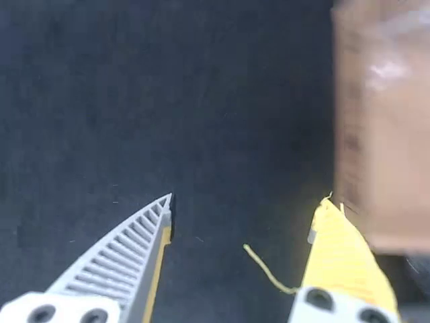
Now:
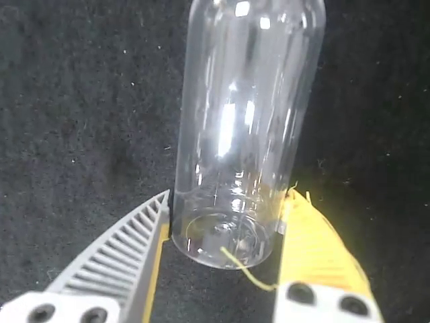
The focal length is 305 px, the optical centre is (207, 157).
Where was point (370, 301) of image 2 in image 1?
on the gripper
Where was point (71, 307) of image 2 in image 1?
on the gripper
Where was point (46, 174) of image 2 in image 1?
[56, 248]
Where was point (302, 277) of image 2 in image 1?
on the gripper
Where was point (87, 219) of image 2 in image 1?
hidden
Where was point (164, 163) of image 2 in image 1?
hidden
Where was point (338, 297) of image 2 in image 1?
on the gripper
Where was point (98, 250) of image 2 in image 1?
on the gripper
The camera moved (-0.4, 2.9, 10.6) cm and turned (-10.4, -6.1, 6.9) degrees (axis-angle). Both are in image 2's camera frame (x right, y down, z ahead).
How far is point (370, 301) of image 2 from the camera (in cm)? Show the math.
In image 1: it moves with the camera, so can't triangulate
Estimated depth: about 7.4 cm
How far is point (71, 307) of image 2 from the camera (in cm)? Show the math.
In image 1: it moves with the camera, so can't triangulate
Estimated depth: about 7.2 cm
